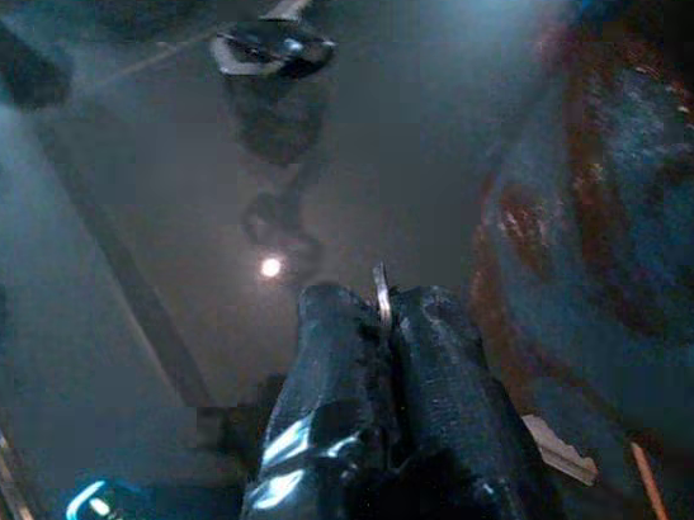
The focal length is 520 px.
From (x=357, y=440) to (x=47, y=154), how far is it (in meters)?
0.120

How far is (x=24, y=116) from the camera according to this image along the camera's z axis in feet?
0.447

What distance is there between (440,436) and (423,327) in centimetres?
2.2

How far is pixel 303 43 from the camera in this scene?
129 millimetres

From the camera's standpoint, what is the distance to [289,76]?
0.131 meters

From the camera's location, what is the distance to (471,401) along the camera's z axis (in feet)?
0.218

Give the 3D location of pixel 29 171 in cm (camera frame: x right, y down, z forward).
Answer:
(-8.3, -2.3, 13.1)

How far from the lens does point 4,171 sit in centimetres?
13.0

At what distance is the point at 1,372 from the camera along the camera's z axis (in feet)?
0.383

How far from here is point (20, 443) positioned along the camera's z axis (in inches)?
4.41

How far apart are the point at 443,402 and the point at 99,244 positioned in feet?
0.323

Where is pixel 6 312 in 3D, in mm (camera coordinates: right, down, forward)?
(-82, 13, 120)

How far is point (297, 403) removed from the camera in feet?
0.202

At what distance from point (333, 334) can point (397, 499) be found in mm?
24

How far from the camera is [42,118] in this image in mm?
136

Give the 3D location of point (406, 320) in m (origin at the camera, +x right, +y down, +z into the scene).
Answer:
(0.010, 0.010, 0.085)
